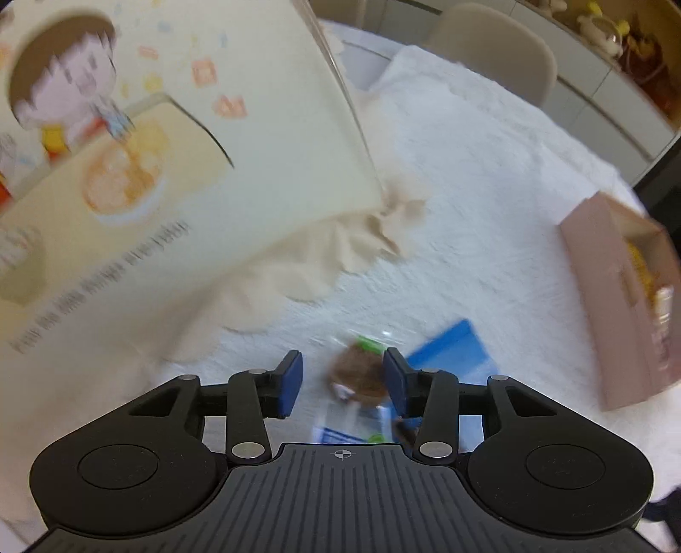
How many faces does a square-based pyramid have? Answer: Five faces
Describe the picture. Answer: A black robot gripper reaches over a white-covered table towards small packaged items, with an illustrated sheet on the left and an open pink box on the right.
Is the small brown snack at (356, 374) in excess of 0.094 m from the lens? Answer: Yes
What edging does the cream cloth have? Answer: It has a ruffled edge.
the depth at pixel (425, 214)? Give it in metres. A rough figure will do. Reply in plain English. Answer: Depth: 0.24 m.
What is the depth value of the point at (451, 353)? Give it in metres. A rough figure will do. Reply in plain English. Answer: That's 0.19 m.
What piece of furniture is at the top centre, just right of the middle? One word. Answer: Chair
